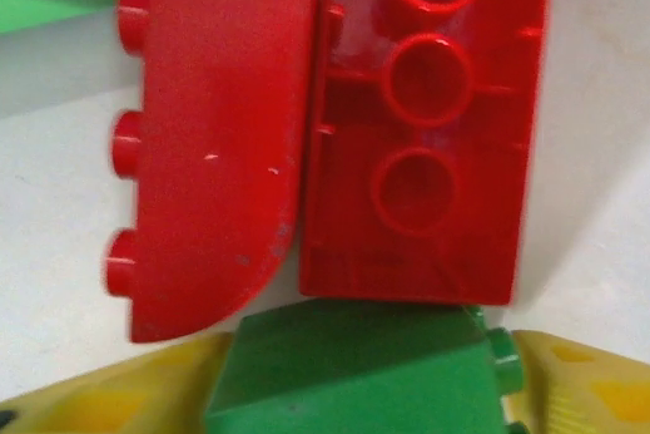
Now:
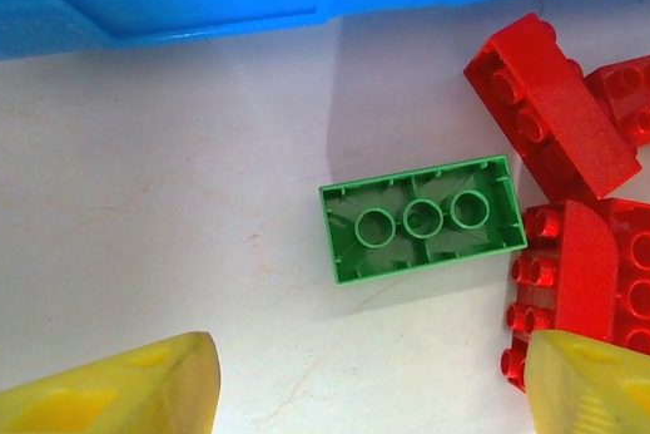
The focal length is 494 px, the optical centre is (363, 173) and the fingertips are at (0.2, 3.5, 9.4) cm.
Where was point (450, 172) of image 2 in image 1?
out of view
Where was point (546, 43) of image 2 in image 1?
out of view
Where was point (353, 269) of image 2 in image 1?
out of view
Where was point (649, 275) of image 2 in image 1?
[439, 22]
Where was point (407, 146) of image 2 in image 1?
out of view
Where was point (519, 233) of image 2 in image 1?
out of view
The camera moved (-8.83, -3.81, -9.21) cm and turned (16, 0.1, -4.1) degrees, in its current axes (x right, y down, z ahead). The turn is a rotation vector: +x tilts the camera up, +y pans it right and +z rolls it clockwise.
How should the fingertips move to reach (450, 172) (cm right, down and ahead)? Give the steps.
Match in image 1: out of view, so can't triangulate
Depth ≈ 16.7 cm
Right of the camera = (x - centre x) · depth / focal length = (450 - 363) · 16.7 / 494 = 2.9 cm
Down from the camera = (y - centre y) · depth / focal length = (172 - 173) · 16.7 / 494 = 0.0 cm
Offset = (right, down, depth) - fingertips = (2.9, 0.0, 16.7) - (0.2, 3.5, 9.4) = (2.7, -3.5, 7.3) cm
If I closed now, would that point be between the fingertips? no
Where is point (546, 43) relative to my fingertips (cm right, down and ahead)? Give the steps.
Match in image 1: out of view, so can't triangulate
Depth ≈ 16.3 cm
Right of the camera = (x - centre x) · depth / focal length = (546 - 363) · 16.3 / 494 = 6.0 cm
Down from the camera = (y - centre y) · depth / focal length = (43 - 173) · 16.3 / 494 = -4.3 cm
Offset = (right, down, depth) - fingertips = (6.0, -4.3, 16.3) - (0.2, 3.5, 9.4) = (5.8, -7.8, 6.9) cm
If I closed now, would that point be between the fingertips? no
